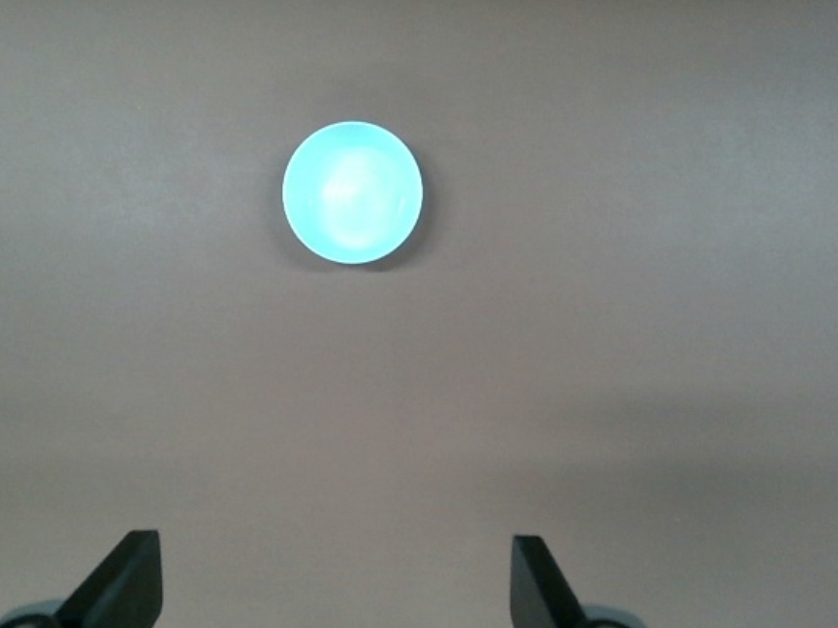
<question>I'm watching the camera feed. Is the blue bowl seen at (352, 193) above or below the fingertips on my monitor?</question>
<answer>Above.</answer>
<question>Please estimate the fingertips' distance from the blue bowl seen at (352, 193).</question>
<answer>42.5 cm.</answer>
